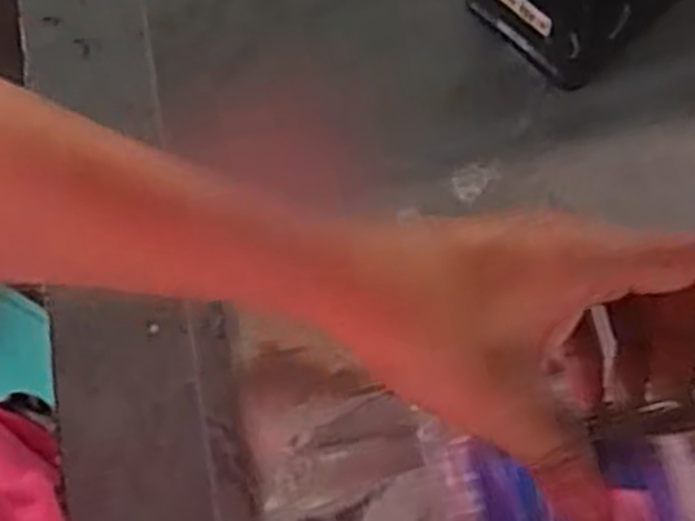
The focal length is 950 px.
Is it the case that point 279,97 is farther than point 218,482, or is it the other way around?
point 279,97

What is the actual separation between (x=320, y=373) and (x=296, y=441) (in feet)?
0.098

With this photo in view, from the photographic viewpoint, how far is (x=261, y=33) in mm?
499

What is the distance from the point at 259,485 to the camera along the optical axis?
43.0 centimetres

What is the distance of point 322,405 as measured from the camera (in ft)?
1.420

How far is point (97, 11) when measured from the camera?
19.86 inches

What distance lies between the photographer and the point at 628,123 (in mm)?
456

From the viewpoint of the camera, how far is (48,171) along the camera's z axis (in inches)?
11.41

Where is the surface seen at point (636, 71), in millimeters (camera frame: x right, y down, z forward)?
(146, -95, 465)

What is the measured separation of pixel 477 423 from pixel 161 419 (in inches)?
8.10

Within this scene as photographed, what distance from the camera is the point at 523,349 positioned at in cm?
27.2

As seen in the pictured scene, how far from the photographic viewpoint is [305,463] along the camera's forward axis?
0.430m

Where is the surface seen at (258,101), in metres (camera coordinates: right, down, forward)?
(-0.045, -0.081, 0.484)

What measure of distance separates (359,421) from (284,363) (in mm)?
42

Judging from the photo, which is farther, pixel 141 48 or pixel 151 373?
pixel 141 48

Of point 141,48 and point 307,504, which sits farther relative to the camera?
point 141,48

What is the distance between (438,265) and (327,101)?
0.229m

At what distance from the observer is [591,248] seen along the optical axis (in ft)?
0.889

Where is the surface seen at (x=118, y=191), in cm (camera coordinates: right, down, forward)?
(-6.8, -2.1, 28.8)

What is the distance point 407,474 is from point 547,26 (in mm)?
213

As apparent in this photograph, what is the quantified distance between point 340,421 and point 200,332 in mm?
75
